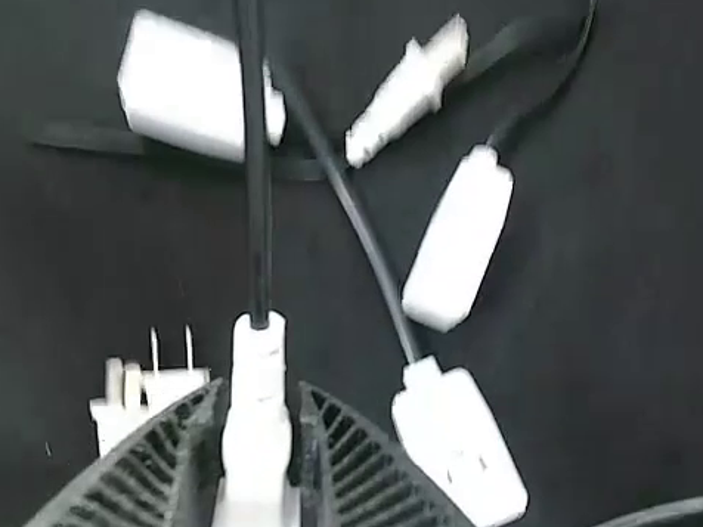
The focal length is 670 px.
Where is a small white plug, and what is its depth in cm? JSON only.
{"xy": [409, 93], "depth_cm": 24.2}
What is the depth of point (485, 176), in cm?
23.0
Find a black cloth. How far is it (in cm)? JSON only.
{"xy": [2, 264], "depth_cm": 25.8}
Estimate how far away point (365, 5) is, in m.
0.263
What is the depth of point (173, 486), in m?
0.102
